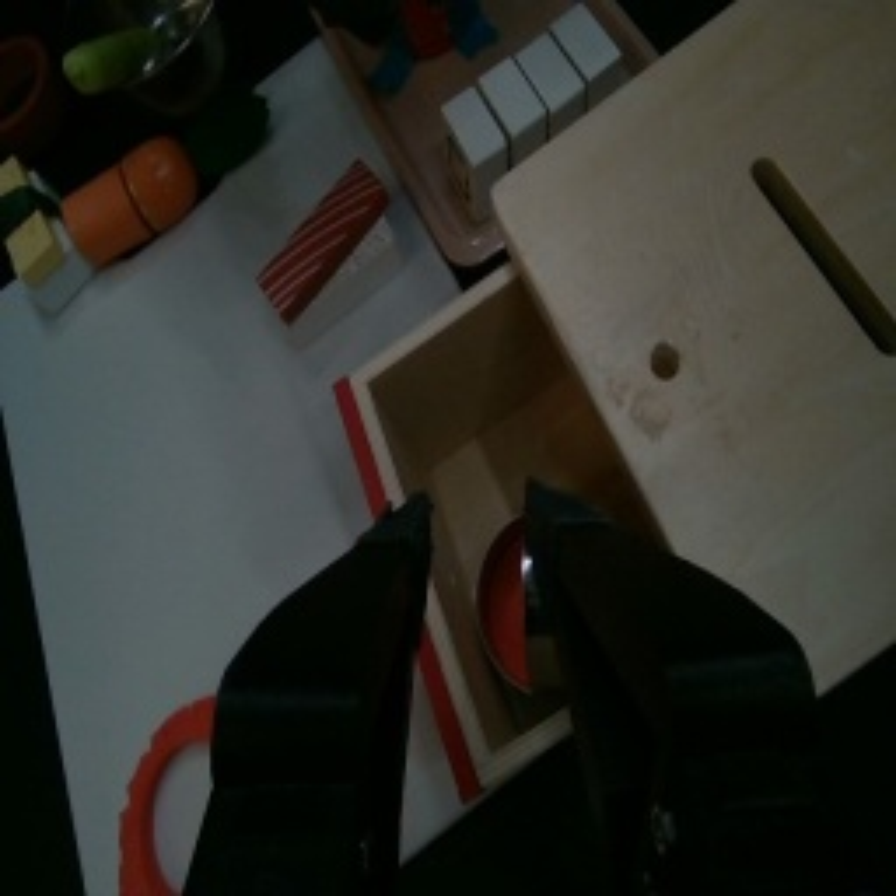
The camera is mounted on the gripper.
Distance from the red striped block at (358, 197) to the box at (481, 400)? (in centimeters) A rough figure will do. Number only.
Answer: 12
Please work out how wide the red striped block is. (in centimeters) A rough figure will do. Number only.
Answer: 3
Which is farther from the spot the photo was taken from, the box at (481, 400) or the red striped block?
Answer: red striped block
